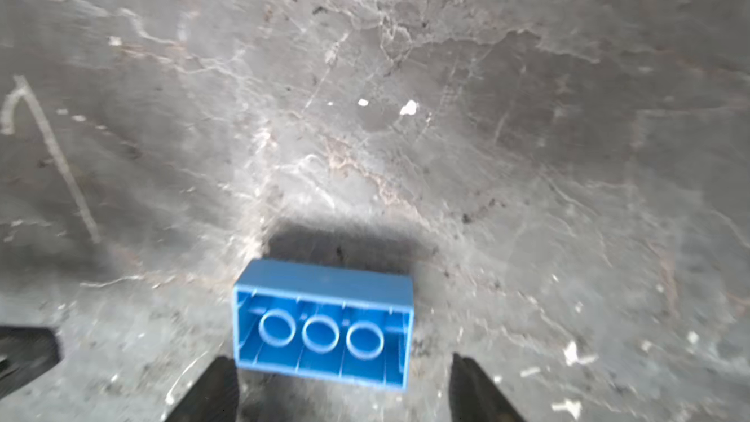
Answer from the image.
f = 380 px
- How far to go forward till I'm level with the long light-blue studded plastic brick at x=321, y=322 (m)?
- Looking down the gripper's axis, the fingertips are behind the long light-blue studded plastic brick at x=321, y=322 by 0.036 metres.
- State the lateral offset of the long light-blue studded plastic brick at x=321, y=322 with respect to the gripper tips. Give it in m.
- The left/right displacement of the long light-blue studded plastic brick at x=321, y=322 relative to the tool tip is 0.011 metres to the left.
